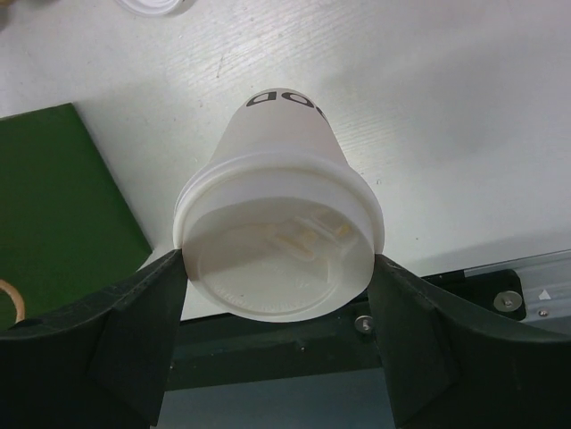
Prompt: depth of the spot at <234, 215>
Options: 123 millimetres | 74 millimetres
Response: 123 millimetres

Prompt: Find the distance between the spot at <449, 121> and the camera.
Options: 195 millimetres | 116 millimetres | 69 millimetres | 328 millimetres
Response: 328 millimetres

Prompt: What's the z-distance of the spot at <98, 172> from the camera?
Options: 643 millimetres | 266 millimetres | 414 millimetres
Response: 414 millimetres

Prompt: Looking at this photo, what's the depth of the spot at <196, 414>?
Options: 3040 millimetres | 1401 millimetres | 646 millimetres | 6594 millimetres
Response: 646 millimetres

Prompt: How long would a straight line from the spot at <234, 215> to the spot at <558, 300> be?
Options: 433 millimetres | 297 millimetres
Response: 433 millimetres

